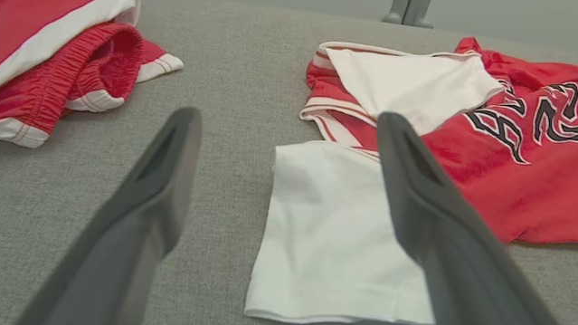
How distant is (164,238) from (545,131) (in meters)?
0.373

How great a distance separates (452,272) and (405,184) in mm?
18

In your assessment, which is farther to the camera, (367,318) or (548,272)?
(548,272)

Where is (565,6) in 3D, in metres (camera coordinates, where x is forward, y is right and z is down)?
(0.841, 0.548, -0.306)

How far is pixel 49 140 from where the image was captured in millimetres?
288

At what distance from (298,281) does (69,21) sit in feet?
0.779

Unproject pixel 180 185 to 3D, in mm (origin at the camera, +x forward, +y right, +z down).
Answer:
(88, -21, 4)

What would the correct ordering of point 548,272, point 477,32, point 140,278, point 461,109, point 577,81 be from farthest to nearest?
point 477,32 → point 577,81 → point 461,109 → point 548,272 → point 140,278

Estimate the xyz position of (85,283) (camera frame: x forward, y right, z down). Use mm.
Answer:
(67, -30, 18)

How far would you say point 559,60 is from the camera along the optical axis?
1.696 feet

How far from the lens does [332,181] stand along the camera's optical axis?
0.264 m

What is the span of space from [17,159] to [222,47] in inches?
7.87

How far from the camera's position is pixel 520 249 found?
0.953 ft

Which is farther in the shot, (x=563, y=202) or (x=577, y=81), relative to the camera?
(x=577, y=81)

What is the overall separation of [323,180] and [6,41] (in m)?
0.231

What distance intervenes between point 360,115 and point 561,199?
149mm

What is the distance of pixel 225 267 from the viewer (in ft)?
0.824

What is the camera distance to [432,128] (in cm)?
32.4

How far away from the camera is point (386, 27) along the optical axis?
0.508m

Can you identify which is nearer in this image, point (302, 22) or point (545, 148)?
point (545, 148)

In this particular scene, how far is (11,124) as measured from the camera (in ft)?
0.844

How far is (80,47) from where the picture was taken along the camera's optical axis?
292mm

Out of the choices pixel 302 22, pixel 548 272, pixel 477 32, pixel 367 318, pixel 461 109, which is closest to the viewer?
pixel 367 318
